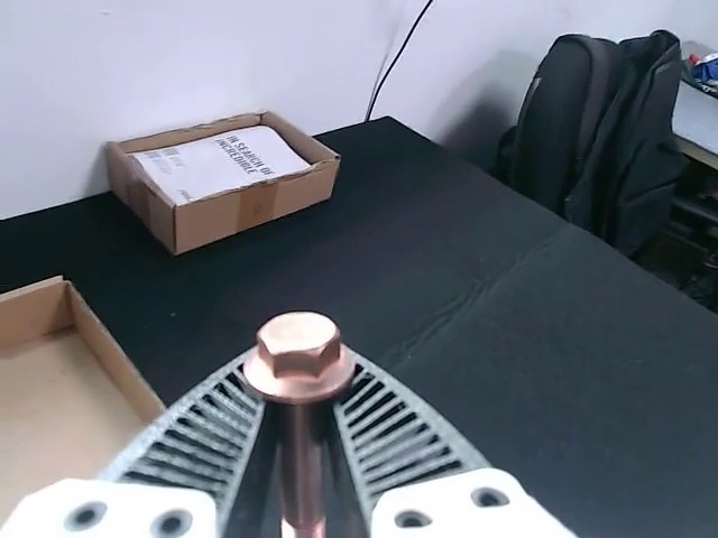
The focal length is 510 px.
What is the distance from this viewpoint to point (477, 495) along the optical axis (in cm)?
7.5

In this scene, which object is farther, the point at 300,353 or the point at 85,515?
the point at 300,353

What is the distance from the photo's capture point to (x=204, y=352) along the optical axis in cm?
33.2

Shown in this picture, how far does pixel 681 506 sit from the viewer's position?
36.1cm

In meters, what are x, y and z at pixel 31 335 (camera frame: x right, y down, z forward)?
(-0.190, 0.045, 0.309)

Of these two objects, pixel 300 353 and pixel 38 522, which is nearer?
pixel 38 522

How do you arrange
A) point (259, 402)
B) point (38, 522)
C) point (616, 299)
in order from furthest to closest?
point (616, 299) → point (259, 402) → point (38, 522)

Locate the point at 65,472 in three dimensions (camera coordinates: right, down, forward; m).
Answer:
(-0.142, 0.106, 0.258)

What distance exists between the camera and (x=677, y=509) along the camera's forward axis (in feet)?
1.176

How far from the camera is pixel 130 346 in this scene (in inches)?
12.63

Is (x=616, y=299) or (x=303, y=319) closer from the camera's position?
(x=303, y=319)

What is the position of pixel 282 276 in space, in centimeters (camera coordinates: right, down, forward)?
(-5.2, 1.2, 40.9)

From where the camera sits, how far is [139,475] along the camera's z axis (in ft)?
0.267

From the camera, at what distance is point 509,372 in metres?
0.409

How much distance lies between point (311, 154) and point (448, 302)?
19.4 cm

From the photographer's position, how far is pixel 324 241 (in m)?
0.462

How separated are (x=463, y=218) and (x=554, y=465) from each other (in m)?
0.281

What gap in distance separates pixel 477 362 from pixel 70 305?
29.4cm

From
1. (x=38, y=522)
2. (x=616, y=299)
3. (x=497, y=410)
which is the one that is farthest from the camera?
(x=616, y=299)

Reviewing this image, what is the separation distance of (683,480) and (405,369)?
0.735 ft

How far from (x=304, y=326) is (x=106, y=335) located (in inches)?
9.25

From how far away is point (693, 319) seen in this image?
21.23 inches
